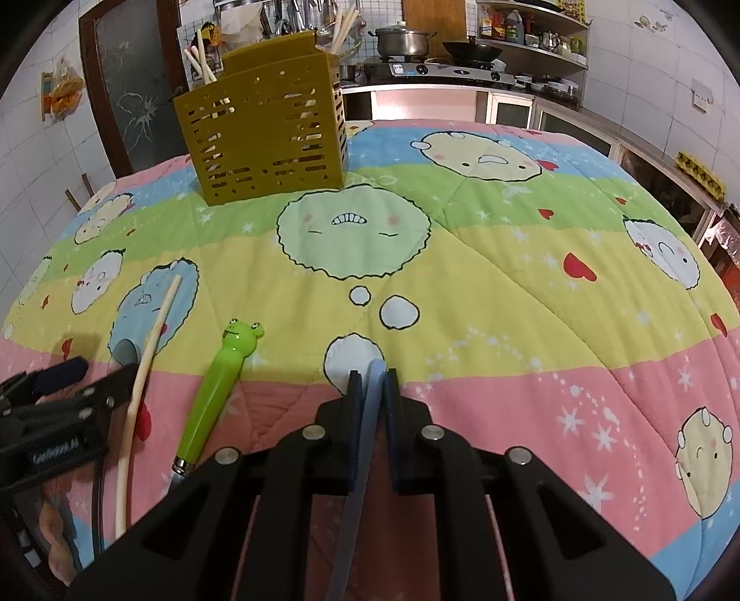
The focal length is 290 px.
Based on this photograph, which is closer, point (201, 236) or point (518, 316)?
point (518, 316)

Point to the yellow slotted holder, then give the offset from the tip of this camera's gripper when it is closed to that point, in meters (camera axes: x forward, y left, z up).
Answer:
(267, 135), offset (0.078, 0.092, 0.185)

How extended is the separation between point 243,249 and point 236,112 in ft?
0.42

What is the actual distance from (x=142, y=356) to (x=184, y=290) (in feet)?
0.19

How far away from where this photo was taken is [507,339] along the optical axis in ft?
0.43

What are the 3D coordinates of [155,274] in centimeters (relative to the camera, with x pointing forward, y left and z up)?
(18.9, 18.2, 2.4)

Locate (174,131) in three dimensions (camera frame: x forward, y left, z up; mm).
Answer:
(1087, 1102, 962)

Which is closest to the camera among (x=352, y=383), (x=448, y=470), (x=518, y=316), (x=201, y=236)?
(x=448, y=470)

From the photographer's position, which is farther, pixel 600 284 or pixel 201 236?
pixel 201 236

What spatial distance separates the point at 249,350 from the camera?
135 millimetres

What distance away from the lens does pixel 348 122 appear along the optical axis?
37.3cm

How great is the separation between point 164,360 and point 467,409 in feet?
0.54

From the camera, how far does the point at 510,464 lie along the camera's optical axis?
61 millimetres

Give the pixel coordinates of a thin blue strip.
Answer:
(366, 426)

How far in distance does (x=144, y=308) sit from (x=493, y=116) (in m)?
1.50

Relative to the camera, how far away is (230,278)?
17.4 centimetres

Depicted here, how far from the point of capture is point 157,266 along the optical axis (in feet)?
0.64

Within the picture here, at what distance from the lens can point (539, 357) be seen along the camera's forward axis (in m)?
0.12

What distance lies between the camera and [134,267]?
201mm
